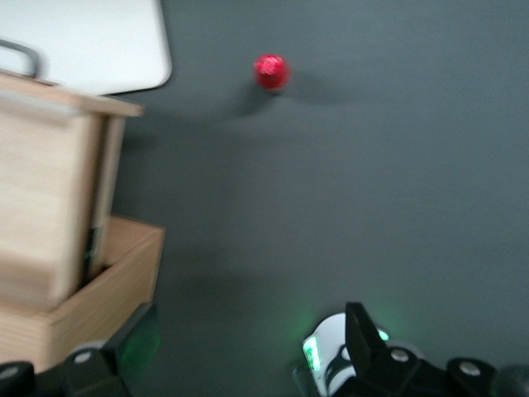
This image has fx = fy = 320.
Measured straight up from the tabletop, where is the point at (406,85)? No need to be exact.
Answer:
Its height is 0.00 meters.
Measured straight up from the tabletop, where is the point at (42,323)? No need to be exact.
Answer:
Its height is 0.34 meters.
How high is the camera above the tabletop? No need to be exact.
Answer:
It's 0.63 meters up.
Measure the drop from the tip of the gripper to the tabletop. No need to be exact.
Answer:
I'd estimate 0.49 meters.
